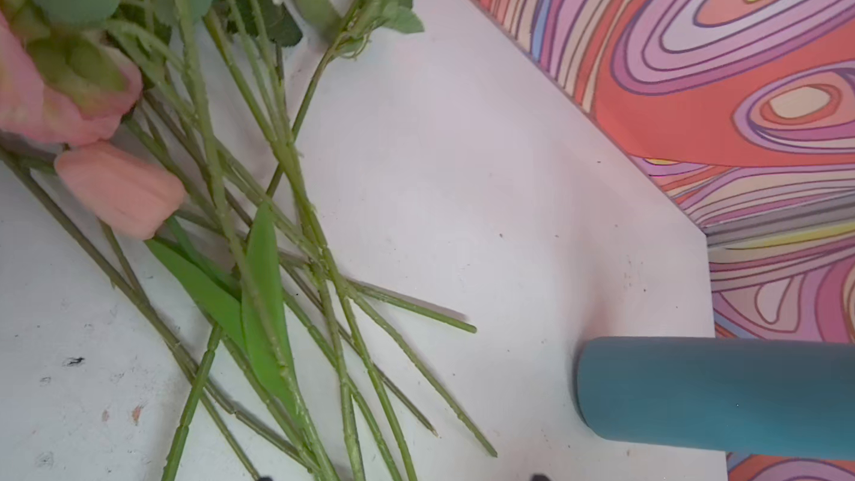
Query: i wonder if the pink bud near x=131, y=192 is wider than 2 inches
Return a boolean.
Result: False
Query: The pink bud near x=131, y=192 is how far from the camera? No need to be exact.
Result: The depth of the pink bud near x=131, y=192 is 7 inches.
